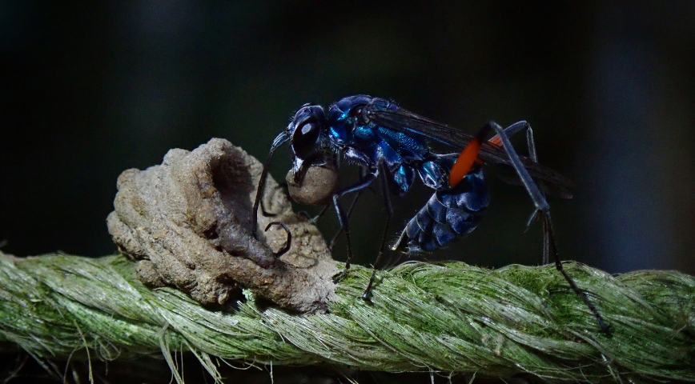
[request] What's the camera depth reading for the metallic blue wasp at (x=409, y=159), in m?
[reply] 0.070
[request] I need to know if the spot at pixel (x=493, y=281) is closer than 0.03 m to the camera. Yes or no?
[reply] No.
[request] Using depth, how far is the mud ball at (x=314, y=185) from the spot at pixel (x=478, y=142), in m?
[reply] 0.012
[request] quick q: the mud ball at (x=314, y=185) under 0.1 m from the cam? Yes or no?
[reply] Yes.
